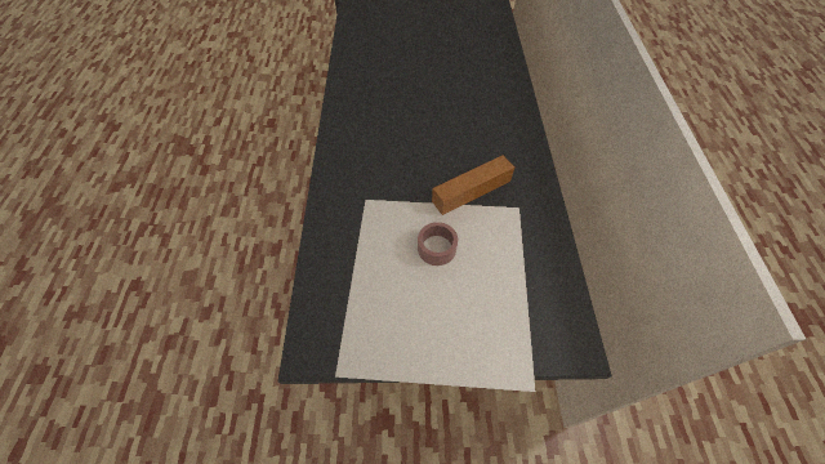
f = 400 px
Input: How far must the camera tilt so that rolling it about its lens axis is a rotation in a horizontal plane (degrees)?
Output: About 33°
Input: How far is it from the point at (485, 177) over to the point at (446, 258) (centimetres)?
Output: About 25.4 cm
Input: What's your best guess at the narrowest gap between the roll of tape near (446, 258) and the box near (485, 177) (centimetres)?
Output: About 5.5 cm
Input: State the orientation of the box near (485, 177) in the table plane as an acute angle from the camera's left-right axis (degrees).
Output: About 30°
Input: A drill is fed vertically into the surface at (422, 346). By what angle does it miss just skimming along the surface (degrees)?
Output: About 90°
